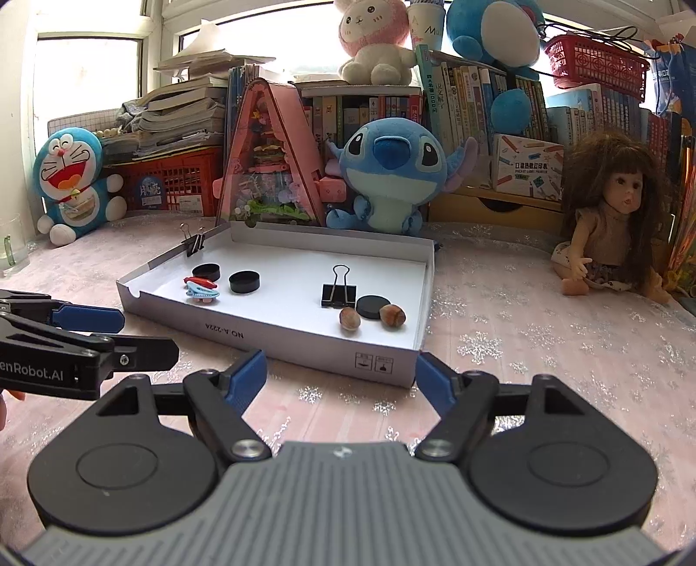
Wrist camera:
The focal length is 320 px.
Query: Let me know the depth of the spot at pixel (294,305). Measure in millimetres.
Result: 318 millimetres
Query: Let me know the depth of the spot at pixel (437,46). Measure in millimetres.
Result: 461 millimetres
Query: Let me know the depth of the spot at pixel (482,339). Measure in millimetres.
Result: 271 millimetres
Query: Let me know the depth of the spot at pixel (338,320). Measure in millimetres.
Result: 297 millimetres
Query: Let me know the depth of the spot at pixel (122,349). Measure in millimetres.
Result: 137 millimetres
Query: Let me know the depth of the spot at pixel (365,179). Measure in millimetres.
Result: 414 millimetres
